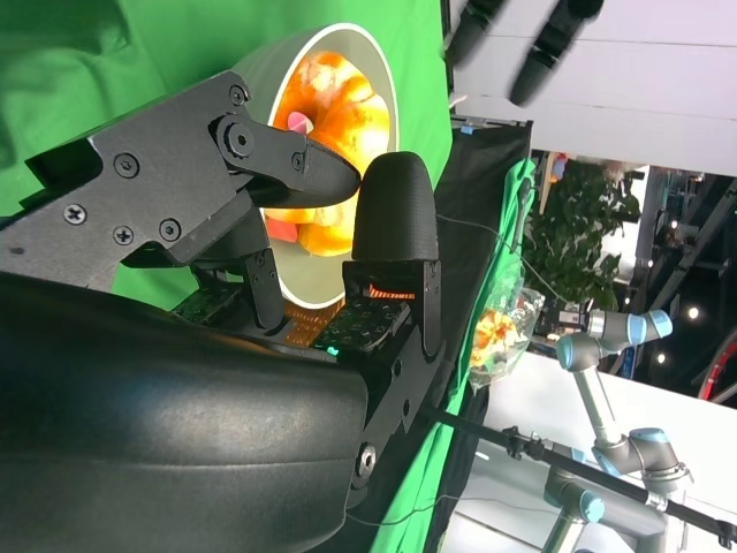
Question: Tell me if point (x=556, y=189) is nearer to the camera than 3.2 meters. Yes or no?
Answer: No

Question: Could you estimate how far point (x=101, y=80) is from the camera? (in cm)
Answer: About 24.2 centimeters

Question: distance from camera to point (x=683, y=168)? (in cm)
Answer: About 237.6 centimeters

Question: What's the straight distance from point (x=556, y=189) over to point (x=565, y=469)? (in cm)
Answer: About 373.7 centimeters

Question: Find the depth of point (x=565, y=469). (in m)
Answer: About 0.797 meters

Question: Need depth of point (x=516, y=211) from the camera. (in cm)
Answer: About 115.4 centimeters

